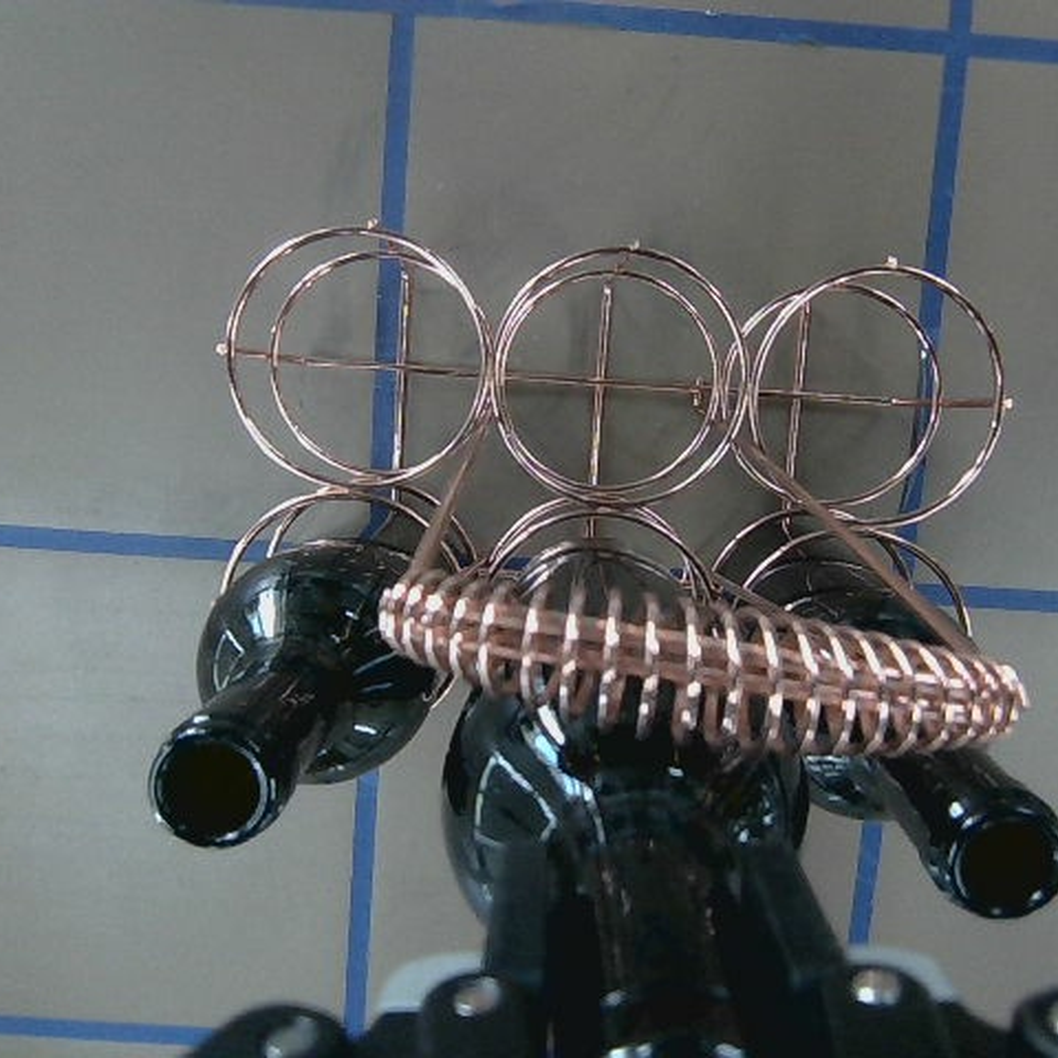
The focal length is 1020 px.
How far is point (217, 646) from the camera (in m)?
0.30
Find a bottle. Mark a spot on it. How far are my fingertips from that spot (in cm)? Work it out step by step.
Where the fingertips would meet: at (646, 905), depth ≈ 16.0 cm
Bottle: at (311, 699), depth ≈ 24.1 cm
Ahead = object depth − fingertip depth = 24.1 − 16.0 = 8.1 cm
Right of the fingertips ≈ -7.4 cm
Down from the fingertips ≈ -1.8 cm
Total distance = √(ahead² + right² + down²) = √(8.1² + (-7.4)² + (-1.8)²) = 11.1 cm
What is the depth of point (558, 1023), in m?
0.12
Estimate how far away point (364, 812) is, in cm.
47.6
